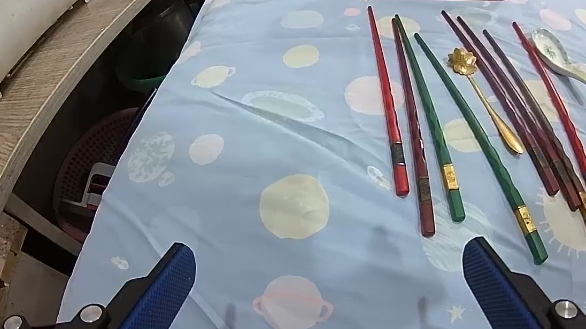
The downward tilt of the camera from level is 53°.
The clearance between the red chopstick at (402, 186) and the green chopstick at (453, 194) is 1.9 cm.
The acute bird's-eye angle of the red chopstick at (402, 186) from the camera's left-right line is 87°.
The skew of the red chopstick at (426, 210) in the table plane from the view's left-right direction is 84°.
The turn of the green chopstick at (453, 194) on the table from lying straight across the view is 88°.
